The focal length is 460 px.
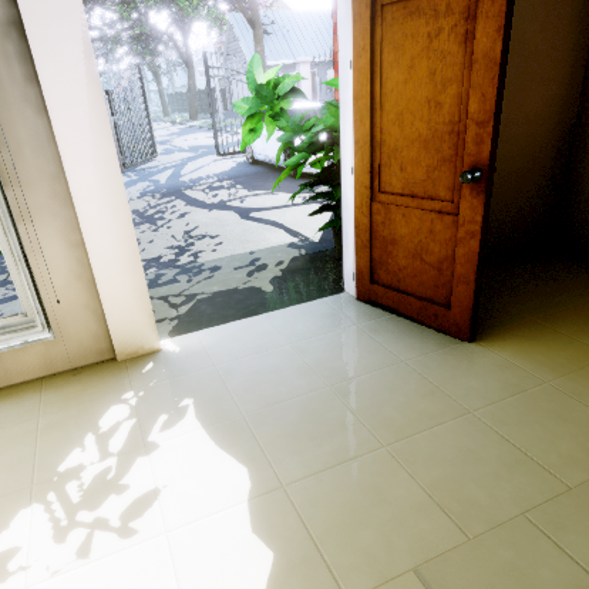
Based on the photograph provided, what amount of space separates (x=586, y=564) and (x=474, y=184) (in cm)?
176

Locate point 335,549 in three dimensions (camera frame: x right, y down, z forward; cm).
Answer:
(14, 92, 161)

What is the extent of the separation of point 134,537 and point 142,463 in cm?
39

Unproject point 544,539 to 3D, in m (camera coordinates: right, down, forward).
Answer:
(0.87, 0.86, 1.61)

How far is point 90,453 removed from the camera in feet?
6.98

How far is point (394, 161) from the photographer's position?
9.39 feet

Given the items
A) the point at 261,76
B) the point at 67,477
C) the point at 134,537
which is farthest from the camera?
the point at 261,76

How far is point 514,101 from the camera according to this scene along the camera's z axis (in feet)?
11.7

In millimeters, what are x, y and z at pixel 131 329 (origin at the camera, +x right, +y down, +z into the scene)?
(-1045, 227, 2852)

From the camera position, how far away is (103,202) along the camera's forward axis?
2.53 meters

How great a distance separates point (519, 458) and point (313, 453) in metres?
0.87

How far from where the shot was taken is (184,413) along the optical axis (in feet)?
7.75

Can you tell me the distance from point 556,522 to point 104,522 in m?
1.71

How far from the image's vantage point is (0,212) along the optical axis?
7.69 ft

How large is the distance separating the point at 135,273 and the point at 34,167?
0.78m

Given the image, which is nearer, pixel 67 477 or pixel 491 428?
pixel 67 477

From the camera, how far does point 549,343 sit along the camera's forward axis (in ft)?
9.06

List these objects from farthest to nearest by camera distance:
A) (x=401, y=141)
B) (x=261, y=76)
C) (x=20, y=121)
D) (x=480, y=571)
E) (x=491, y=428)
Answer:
(x=261, y=76)
(x=401, y=141)
(x=20, y=121)
(x=491, y=428)
(x=480, y=571)

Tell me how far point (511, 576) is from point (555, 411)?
3.16 ft

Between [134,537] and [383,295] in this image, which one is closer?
[134,537]

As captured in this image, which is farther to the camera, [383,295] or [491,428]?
[383,295]

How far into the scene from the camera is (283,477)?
1.93 meters

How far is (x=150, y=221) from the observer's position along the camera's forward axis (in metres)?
7.65
